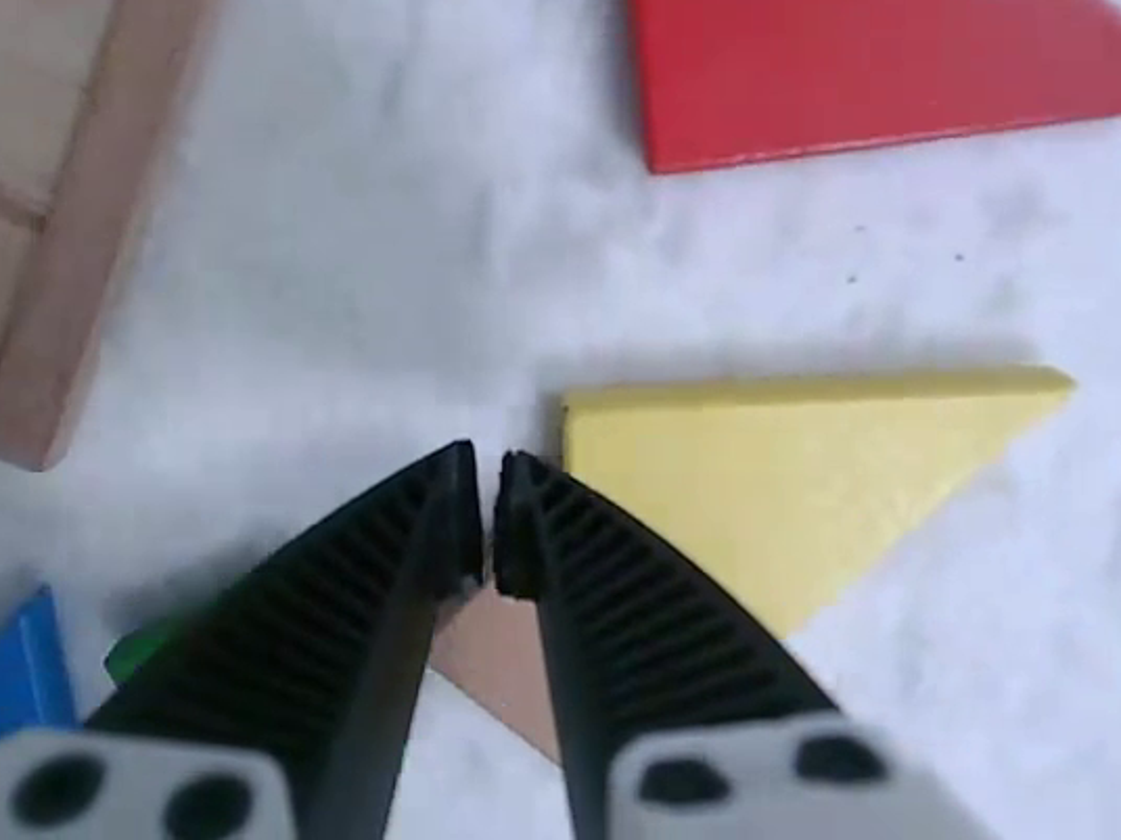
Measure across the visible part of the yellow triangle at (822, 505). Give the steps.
Real size ≈ 3.3 cm
Opposite edges: (816, 378), (827, 605)
Size in pixels = √((827 − 816)² + (605 − 378)²) = 227 px
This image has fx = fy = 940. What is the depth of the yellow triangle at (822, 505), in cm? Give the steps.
Distance from the camera = focal length × real size ÷ size in pixels = 940 × 3.3 ÷ 227 = 13.7 cm
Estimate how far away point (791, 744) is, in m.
0.076
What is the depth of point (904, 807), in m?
0.070
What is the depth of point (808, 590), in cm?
13.3
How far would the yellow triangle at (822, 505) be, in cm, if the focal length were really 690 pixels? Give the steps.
Distance from the camera = focal length × real size ÷ size in pixels = 690 × 3.3 ÷ 227 = 10.0 cm
